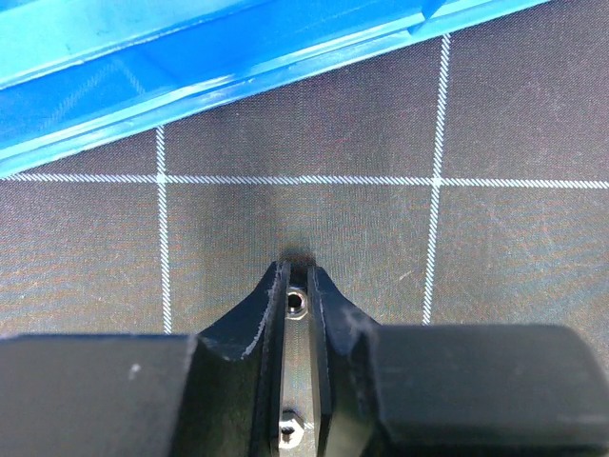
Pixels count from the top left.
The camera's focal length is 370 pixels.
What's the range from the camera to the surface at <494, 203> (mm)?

approx. 151 mm

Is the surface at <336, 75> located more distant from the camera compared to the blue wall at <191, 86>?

yes

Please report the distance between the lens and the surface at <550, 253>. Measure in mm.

approx. 155 mm

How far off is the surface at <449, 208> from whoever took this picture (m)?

approx. 0.15 m

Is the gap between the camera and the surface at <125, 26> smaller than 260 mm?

yes

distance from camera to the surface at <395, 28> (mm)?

approx. 122 mm

